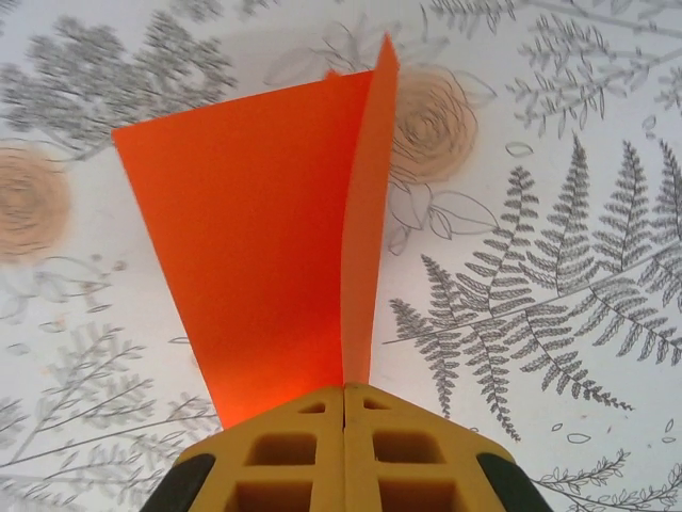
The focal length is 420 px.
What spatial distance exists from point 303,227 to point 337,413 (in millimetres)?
68

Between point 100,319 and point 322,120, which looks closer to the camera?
point 322,120

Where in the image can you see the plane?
(266,236)

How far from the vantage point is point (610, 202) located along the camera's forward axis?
0.149m

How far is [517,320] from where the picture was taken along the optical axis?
153 mm

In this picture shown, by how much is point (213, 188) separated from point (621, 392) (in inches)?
6.42

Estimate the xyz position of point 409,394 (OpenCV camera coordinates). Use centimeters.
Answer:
(2.5, 5.1, 15.5)

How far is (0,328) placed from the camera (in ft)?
0.505

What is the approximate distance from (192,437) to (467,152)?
0.146 meters

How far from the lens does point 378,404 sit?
82mm

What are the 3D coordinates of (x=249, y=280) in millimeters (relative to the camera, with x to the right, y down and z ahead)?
(-30, 8, 137)

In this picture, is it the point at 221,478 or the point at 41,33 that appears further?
the point at 41,33

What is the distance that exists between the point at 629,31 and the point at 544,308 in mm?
100

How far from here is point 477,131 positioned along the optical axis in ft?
0.481

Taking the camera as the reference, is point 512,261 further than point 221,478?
Yes

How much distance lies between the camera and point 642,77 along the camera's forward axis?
145mm

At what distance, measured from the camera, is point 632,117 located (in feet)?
0.478

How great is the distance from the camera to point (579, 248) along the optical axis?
0.150 meters
